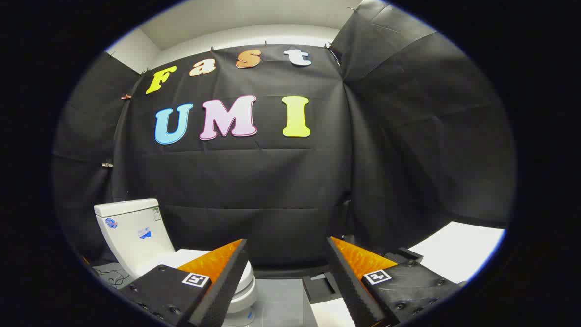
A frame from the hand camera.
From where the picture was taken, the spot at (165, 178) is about 82.2 centimeters away.
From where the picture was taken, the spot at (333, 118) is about 98.7 centimeters away.
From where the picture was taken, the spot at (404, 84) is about 52.0 centimeters away.
